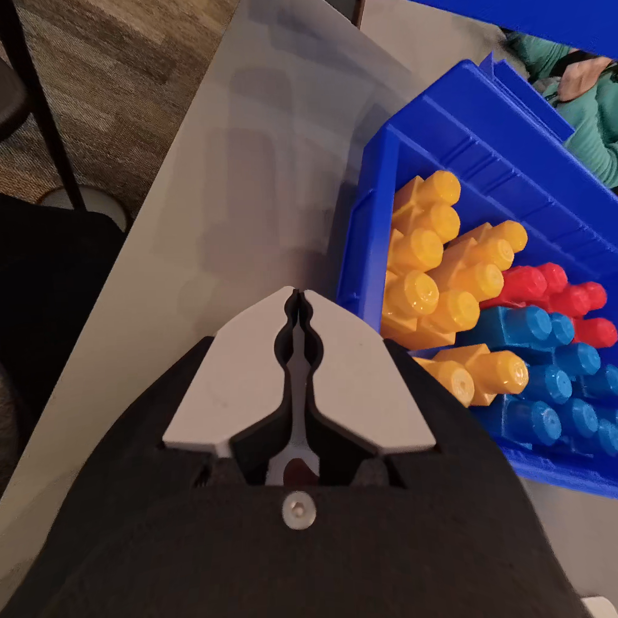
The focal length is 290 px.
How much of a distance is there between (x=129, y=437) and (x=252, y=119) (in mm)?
230

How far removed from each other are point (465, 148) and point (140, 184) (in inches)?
41.02

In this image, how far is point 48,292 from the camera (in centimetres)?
22.4

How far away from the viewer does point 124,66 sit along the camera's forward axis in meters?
1.020

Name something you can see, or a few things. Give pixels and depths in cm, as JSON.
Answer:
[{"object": "black chair", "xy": [0, 121], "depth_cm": 16.9}]

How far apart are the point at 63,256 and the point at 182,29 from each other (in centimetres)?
151.0

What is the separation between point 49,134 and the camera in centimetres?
54.0

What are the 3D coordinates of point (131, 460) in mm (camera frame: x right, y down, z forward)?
(-38, 32, 60)

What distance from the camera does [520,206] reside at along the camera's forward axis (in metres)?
0.237

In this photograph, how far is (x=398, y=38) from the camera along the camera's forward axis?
600 millimetres

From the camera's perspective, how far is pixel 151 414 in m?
0.069

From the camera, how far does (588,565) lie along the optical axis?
26.4 centimetres

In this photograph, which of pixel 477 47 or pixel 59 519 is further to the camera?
pixel 477 47

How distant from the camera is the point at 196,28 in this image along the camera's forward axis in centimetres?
122.2

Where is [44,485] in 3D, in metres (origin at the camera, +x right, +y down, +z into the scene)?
(-0.109, 0.073, 0.115)

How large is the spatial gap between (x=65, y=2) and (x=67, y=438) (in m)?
1.604

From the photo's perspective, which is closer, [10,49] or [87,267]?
[87,267]

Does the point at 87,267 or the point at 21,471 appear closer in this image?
the point at 21,471
